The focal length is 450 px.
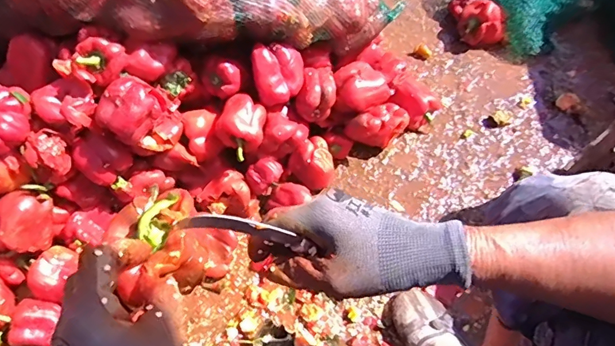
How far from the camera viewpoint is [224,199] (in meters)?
0.789

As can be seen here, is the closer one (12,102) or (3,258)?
(12,102)

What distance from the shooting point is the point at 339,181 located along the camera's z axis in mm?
861

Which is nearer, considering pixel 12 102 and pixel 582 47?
pixel 12 102

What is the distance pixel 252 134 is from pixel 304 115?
4.53 inches

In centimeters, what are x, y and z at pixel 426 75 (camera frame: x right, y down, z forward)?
(25.5, -21.2, 98.8)

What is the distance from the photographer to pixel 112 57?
0.631 metres

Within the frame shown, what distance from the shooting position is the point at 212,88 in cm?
77.5

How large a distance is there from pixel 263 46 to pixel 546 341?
22.08 inches

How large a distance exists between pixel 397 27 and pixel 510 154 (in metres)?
0.375

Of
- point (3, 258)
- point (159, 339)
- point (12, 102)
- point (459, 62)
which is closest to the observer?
point (159, 339)

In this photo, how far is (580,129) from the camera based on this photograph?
927 mm

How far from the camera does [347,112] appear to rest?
2.687 ft

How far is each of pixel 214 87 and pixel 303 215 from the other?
0.504 metres

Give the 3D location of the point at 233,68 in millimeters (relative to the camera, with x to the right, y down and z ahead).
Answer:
(-123, -173, 745)

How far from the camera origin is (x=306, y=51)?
83.8cm

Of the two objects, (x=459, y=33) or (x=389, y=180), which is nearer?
(x=389, y=180)

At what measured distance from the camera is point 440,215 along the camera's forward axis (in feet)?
2.754

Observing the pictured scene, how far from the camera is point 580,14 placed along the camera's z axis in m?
1.040

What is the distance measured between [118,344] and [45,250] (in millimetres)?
542

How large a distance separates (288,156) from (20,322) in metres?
0.508

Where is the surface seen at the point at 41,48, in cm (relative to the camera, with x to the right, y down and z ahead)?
(-44.5, -20.8, 73.1)

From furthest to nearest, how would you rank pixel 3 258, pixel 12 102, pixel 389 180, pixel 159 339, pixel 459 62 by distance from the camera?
pixel 459 62 → pixel 389 180 → pixel 3 258 → pixel 12 102 → pixel 159 339
